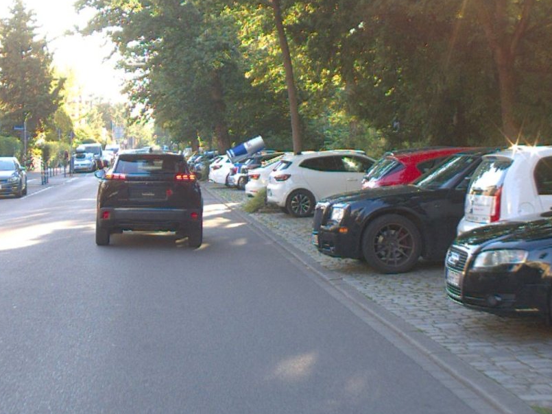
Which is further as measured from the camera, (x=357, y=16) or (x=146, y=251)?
(x=357, y=16)

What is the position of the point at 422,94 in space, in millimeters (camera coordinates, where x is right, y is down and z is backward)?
(3592, -2651, -27748)

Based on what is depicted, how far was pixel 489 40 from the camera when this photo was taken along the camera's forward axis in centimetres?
2602

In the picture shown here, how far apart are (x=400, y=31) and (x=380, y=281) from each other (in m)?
16.1

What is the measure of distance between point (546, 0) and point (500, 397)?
20783 mm

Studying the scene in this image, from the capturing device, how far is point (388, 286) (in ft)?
40.7

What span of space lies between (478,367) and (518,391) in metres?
0.78

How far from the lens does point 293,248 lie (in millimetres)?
17594

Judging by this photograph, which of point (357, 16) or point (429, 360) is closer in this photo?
point (429, 360)

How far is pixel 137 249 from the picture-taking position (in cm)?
1684

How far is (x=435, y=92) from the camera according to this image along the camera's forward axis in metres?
30.0

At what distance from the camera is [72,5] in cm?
6103

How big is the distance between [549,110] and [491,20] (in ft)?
13.1

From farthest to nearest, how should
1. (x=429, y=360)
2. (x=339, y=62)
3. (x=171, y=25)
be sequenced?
(x=171, y=25)
(x=339, y=62)
(x=429, y=360)

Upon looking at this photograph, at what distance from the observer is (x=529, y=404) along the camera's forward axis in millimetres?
6781

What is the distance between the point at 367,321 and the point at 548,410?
3721 millimetres

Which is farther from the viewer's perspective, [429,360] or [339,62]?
[339,62]

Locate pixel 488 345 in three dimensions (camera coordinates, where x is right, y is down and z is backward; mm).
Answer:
(1611, 1003, -8696)

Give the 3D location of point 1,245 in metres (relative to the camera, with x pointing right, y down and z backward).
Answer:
(-4.20, 0.56, -16.76)

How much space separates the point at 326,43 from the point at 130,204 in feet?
41.1

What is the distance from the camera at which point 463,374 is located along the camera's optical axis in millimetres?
7802

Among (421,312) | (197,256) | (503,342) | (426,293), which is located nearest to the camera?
(503,342)

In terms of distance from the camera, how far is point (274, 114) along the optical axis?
201ft
